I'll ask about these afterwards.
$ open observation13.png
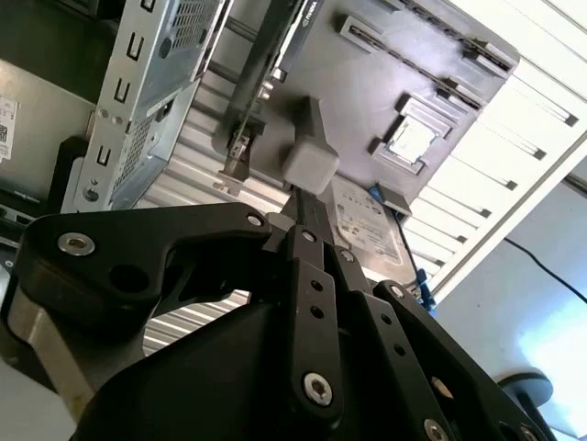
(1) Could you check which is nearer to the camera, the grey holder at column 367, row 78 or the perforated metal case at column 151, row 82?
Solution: perforated metal case
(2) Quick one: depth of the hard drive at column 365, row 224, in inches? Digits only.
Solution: 12.2
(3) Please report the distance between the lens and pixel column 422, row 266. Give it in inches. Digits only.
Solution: 17.6
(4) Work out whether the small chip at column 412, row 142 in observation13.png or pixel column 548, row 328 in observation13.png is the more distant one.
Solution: pixel column 548, row 328 in observation13.png
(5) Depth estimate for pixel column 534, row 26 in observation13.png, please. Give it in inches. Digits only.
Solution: 12.2
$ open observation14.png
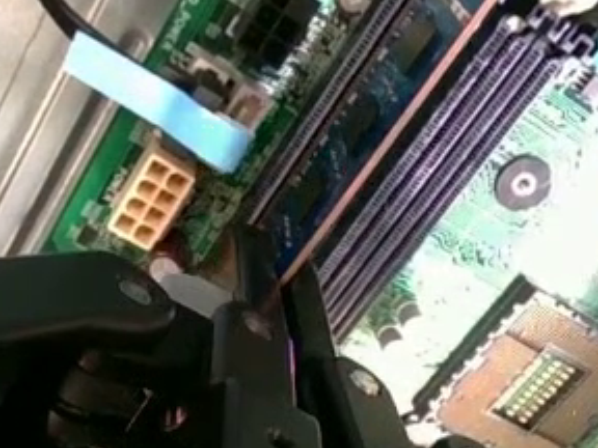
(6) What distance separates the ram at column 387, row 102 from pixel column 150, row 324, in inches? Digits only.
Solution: 2.9
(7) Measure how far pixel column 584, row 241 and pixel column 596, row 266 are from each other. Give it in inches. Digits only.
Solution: 0.3
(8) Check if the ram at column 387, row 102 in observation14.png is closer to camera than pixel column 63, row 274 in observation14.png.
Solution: No
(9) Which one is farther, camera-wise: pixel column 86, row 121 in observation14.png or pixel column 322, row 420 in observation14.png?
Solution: pixel column 86, row 121 in observation14.png
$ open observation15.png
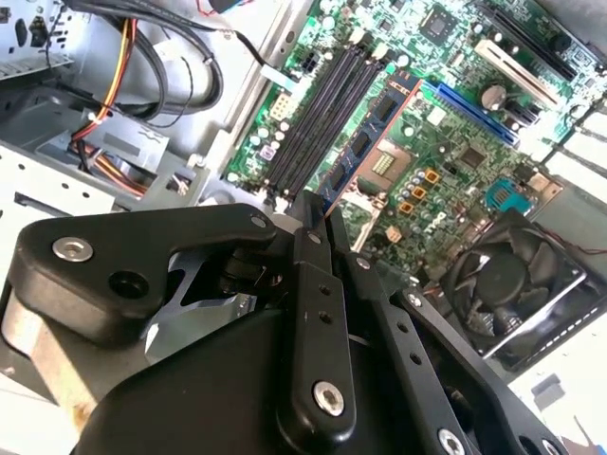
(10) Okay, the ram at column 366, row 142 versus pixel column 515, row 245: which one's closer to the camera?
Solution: ram at column 366, row 142
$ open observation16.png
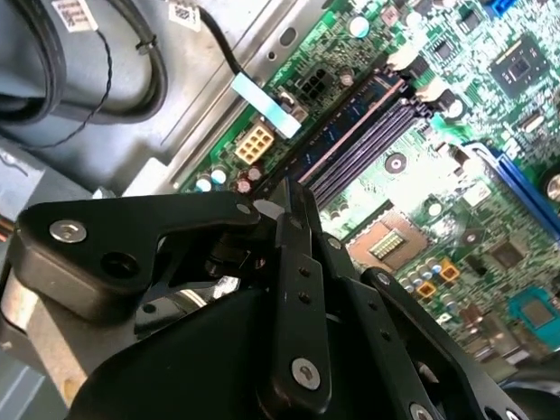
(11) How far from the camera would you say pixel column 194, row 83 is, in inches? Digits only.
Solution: 7.3
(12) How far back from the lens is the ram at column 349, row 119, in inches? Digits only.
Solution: 6.2
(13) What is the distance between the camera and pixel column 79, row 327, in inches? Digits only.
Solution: 2.5
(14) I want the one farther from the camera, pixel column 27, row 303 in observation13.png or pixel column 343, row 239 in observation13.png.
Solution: pixel column 343, row 239 in observation13.png
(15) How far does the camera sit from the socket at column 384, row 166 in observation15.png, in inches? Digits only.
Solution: 13.4
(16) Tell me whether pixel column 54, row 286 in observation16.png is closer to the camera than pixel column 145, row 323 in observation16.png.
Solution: Yes
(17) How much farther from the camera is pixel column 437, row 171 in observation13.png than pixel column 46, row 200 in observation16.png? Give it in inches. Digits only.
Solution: 7.9
